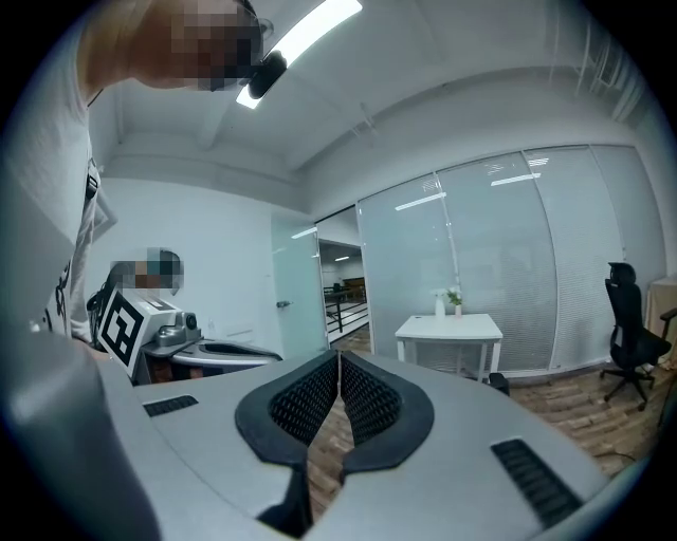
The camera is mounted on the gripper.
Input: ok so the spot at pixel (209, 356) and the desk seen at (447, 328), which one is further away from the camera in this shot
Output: the desk seen at (447, 328)
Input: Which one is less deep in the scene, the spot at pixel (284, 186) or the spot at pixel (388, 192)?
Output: the spot at pixel (388, 192)
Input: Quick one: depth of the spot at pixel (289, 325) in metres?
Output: 2.00 m
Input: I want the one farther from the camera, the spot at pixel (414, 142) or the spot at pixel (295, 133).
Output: the spot at pixel (295, 133)
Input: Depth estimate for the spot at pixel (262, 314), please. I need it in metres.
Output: 1.76 m
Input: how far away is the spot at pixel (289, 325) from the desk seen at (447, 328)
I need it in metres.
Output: 1.81 m
